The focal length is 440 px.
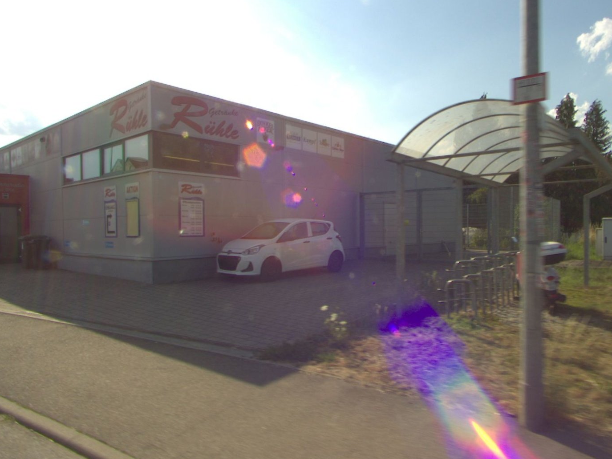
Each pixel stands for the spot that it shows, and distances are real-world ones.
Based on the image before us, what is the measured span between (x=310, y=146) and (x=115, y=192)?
6.10 meters

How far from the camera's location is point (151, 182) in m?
10.8

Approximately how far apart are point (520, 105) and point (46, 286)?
1150 centimetres

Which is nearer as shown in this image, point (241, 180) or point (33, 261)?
point (241, 180)

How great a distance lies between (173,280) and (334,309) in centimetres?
515

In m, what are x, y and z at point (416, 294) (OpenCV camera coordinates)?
(2.05, 1.16, 7.94)

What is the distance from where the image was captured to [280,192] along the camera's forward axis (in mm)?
13767

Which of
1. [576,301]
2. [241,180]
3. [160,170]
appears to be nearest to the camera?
[576,301]

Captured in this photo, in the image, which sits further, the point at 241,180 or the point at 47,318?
the point at 241,180

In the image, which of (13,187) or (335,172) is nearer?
(335,172)

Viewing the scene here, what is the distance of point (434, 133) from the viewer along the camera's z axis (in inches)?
267

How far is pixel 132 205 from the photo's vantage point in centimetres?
1160

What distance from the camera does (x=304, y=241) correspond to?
11.5 metres

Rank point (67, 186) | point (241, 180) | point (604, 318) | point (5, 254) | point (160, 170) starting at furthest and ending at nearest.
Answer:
point (5, 254)
point (67, 186)
point (241, 180)
point (160, 170)
point (604, 318)

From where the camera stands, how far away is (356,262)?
15.0 meters

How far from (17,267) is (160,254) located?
7.21m

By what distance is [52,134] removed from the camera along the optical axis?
1557 cm

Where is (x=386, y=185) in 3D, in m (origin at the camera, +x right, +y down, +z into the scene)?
(3.40, -1.75, 18.14)

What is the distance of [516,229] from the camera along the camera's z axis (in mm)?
14494

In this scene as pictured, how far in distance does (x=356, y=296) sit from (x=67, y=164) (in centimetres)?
1123

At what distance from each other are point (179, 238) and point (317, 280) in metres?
3.63

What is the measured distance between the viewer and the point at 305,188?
14.6 m

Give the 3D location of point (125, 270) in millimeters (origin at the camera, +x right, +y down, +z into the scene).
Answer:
(-4652, 1033, 11705)
